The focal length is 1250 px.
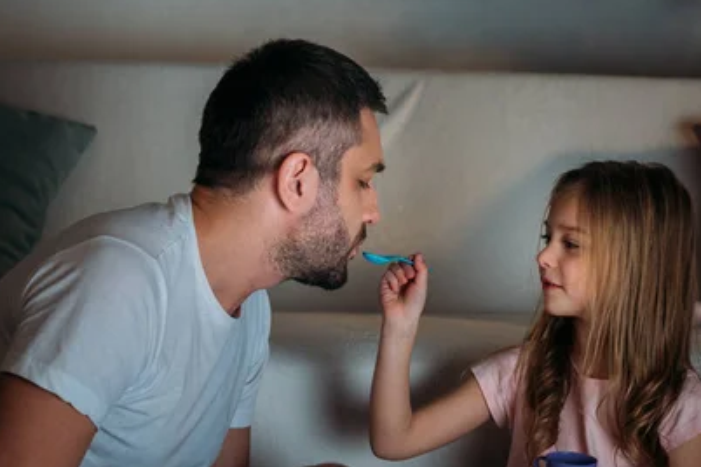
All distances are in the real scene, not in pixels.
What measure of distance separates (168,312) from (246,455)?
1.30ft

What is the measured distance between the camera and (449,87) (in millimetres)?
2435

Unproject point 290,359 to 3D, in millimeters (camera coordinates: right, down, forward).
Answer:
(-83, 175, 1738)

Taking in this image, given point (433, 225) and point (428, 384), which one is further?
point (433, 225)

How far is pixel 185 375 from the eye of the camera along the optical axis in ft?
4.21

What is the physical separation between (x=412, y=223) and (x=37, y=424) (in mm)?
1398

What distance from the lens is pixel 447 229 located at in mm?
2400

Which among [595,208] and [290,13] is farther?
[290,13]

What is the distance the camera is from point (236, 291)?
1.37 meters

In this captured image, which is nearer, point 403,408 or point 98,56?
point 403,408

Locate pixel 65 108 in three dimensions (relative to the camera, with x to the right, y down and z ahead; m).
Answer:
(-0.54, -0.24, 2.39)

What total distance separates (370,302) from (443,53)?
26.9 inches

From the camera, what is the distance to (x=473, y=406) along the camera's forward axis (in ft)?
5.34

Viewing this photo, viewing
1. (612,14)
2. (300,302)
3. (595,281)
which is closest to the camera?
(595,281)

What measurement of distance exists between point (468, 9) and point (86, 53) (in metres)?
0.84

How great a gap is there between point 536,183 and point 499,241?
13 cm

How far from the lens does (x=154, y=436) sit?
1.27 m

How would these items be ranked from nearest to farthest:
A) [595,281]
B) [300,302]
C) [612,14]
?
[595,281] < [300,302] < [612,14]

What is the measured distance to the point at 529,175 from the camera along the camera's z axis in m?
2.42

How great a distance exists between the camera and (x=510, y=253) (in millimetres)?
2402

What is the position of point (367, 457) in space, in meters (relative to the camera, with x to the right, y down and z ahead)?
(0.02, 0.31, 1.72)

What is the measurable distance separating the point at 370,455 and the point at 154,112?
953mm

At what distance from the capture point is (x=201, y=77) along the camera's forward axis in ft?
7.91
